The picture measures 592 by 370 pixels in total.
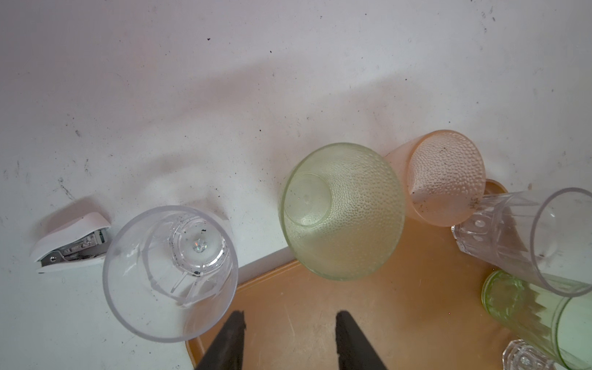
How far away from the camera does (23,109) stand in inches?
8.52

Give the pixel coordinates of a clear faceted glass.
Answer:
[170,273]

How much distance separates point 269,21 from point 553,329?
0.38m

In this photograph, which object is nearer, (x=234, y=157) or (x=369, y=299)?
(x=234, y=157)

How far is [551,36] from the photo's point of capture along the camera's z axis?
0.31 metres

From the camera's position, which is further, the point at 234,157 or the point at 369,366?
the point at 234,157

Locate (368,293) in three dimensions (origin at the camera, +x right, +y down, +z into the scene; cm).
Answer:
(7.9, 11.1, 26.9)

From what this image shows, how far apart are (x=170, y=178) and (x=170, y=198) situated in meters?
0.02

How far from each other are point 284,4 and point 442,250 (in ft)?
1.00

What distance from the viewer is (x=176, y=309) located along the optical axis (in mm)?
182

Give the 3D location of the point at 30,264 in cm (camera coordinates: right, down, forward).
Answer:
(-24.4, 6.8, 21.7)

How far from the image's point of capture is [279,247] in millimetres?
256

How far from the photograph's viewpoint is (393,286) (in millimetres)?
274

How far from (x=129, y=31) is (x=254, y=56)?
0.12 m

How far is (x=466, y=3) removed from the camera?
0.960ft

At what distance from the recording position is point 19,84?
216 millimetres

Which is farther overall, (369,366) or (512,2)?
(512,2)

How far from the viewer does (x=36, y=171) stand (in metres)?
0.22
